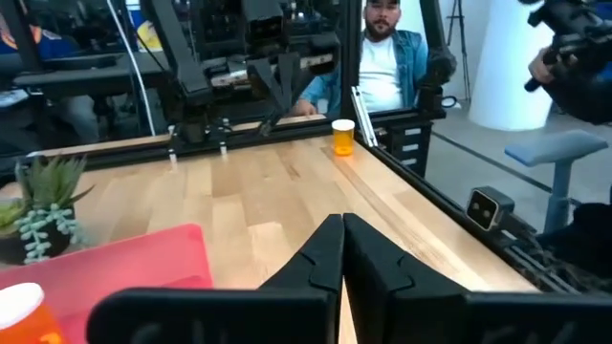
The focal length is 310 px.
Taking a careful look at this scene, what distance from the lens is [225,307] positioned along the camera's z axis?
0.116ft

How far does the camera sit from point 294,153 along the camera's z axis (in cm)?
66.8

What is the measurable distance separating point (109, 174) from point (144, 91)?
1.431 ft

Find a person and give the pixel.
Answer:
(382, 57)

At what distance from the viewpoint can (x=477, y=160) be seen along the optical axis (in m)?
2.181

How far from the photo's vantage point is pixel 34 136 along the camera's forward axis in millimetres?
1793

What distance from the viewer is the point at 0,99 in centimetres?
161.4

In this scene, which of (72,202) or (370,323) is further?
(72,202)

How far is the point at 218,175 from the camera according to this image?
58.7 cm

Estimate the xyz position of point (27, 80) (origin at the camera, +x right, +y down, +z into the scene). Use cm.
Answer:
(-77.8, -25.8, 84.7)

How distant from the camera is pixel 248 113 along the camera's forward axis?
108.1 centimetres

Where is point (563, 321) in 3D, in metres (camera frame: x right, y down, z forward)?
(0.029, 0.017, 0.034)

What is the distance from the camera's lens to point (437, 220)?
441 millimetres

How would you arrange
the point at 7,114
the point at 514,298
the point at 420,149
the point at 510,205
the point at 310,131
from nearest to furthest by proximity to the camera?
the point at 514,298 → the point at 510,205 → the point at 310,131 → the point at 420,149 → the point at 7,114

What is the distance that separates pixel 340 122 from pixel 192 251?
0.398 m

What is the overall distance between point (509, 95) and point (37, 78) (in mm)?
2949

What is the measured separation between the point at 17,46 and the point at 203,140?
655 millimetres

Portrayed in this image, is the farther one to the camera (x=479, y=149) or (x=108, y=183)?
(x=479, y=149)
